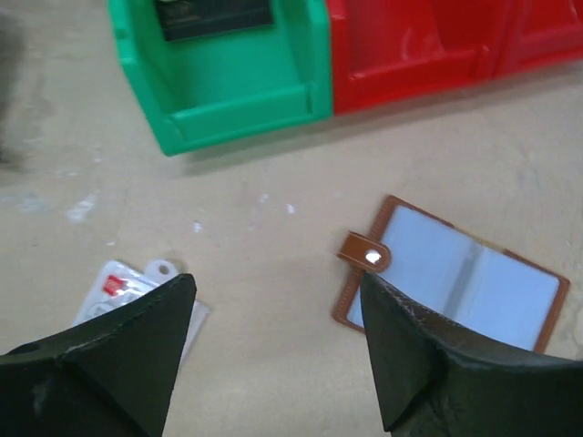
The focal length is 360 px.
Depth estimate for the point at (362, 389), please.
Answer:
10.3 inches.
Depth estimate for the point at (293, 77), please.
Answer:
10.9 inches.
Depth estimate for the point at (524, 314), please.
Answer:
10.3 inches.
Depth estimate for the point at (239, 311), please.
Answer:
10.3 inches.
